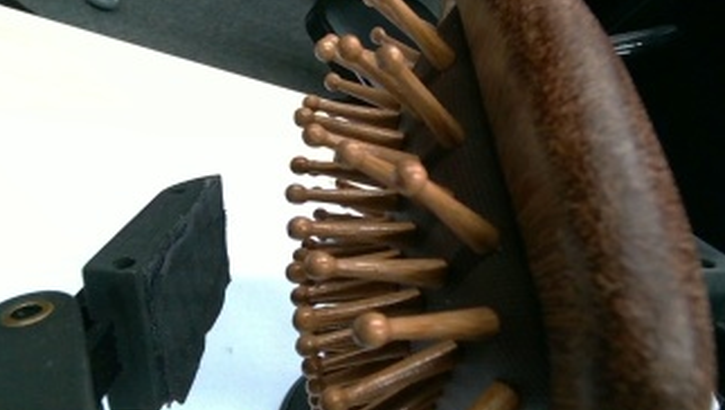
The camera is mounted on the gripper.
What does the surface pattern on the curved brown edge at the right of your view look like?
It has a mottled, speckled pattern of darker and lighter reddish brown.
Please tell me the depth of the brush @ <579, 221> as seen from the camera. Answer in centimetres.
3.8
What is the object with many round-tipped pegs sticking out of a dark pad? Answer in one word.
Hairbrush
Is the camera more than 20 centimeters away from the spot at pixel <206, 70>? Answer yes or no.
Yes
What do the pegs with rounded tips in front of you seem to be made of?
They seem to be made of wood.
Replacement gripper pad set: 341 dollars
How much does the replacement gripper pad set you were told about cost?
The replacement gripper pad set costs 341 dollars.
